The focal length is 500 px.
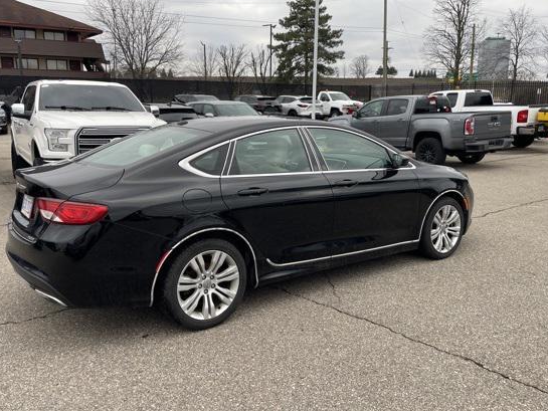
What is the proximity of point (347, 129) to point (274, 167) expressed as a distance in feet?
3.39

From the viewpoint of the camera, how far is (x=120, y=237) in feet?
10.7

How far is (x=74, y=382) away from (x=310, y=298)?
77.2 inches

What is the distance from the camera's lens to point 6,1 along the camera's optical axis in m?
48.8

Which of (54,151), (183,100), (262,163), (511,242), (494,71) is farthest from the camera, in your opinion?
(494,71)

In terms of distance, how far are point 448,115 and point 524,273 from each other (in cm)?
766

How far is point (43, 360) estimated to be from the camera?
322 centimetres

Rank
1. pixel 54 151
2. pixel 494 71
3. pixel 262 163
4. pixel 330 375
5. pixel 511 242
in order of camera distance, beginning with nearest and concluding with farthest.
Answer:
pixel 330 375, pixel 262 163, pixel 511 242, pixel 54 151, pixel 494 71

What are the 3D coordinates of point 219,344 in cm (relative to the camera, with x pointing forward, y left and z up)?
(345, 37, -95)

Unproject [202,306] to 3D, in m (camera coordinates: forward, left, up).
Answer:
(3.64, 0.52, -0.73)

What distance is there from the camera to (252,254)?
3.82 m

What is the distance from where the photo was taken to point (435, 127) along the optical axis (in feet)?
39.1

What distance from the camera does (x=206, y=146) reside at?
3801 millimetres

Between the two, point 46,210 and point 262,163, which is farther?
point 262,163

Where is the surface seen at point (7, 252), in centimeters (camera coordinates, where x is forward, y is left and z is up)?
(374, 199, -35)

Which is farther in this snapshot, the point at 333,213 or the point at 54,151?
the point at 54,151

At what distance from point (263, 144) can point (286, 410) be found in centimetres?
210

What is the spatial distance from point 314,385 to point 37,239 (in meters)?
2.02

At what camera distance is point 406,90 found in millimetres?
42458

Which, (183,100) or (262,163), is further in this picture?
(183,100)

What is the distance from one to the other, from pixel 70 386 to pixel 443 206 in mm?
3848

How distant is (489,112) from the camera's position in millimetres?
11817

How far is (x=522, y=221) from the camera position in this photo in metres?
6.98
